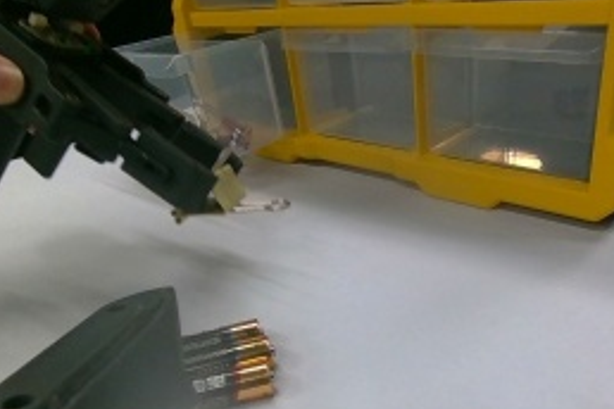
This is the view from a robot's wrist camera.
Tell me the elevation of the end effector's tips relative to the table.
I'd estimate 8.2 centimeters.
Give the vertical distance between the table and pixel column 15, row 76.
Its height is 11.9 centimeters.
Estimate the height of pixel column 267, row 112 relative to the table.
Its height is 4.9 centimeters.
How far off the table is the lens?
The camera is at 14.9 centimeters.
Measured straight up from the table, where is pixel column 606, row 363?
It's 0.0 centimeters up.
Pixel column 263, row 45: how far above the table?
Its height is 9.6 centimeters.
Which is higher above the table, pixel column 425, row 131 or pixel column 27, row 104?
Pixel column 27, row 104 is higher.
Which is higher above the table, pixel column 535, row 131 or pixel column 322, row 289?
Pixel column 535, row 131 is higher.
